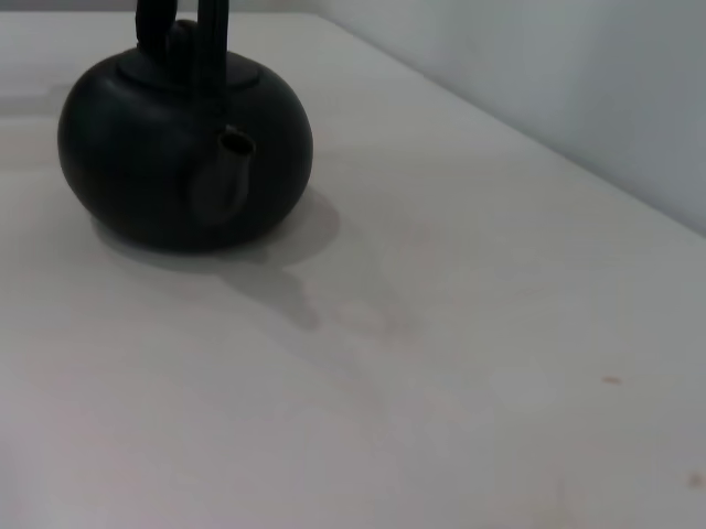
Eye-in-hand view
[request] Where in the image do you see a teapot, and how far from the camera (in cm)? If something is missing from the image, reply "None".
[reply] (182, 154), 30.4 cm
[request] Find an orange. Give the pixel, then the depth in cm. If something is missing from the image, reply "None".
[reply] None
